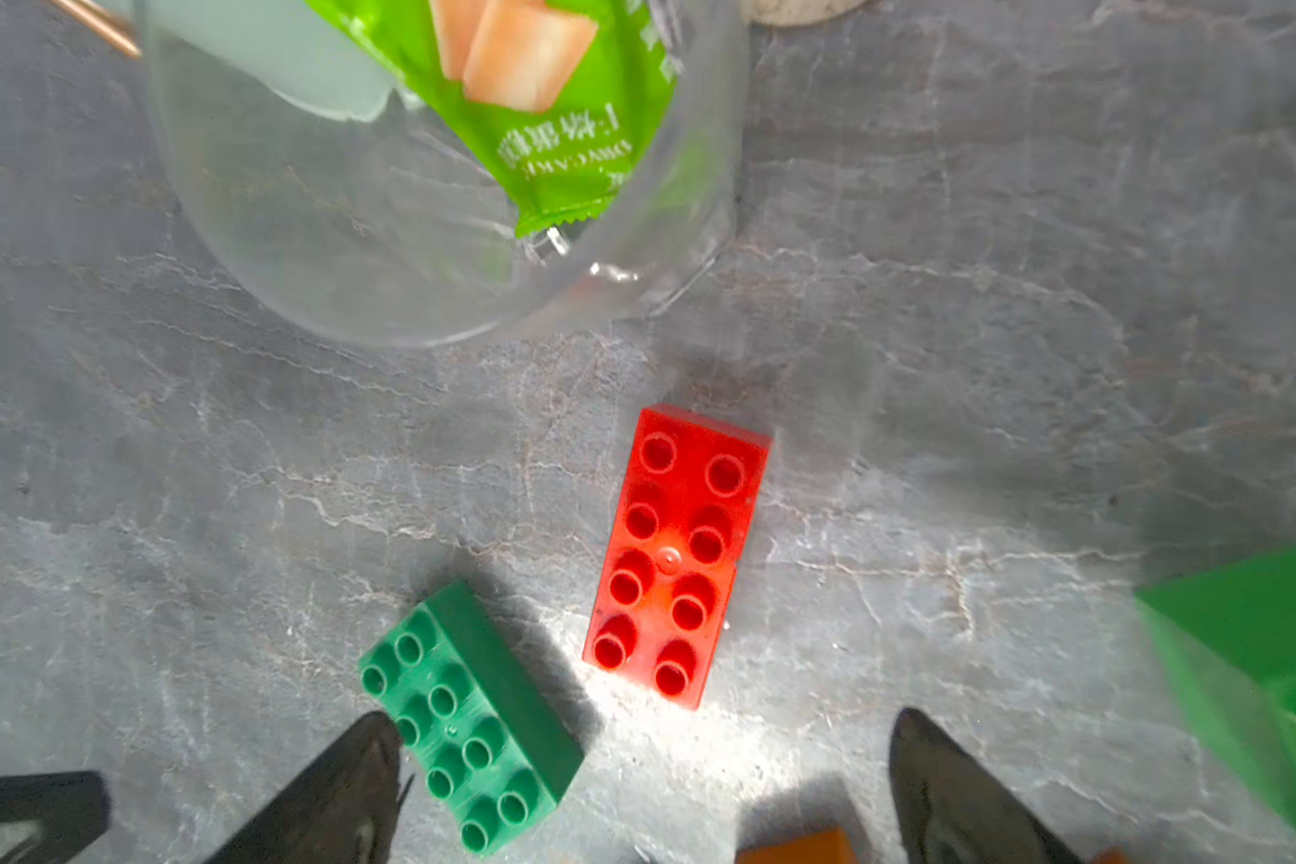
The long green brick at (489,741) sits 0.151 metres from the camera.
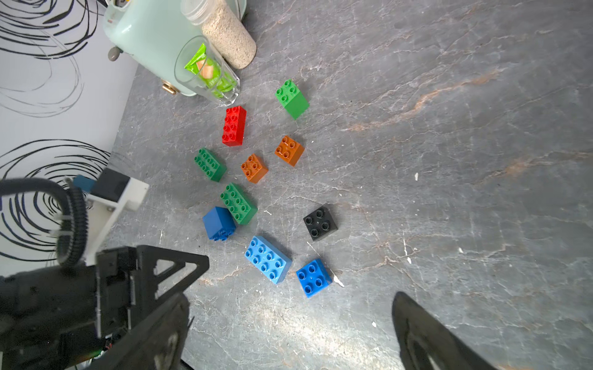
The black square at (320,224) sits 0.264 metres from the camera.
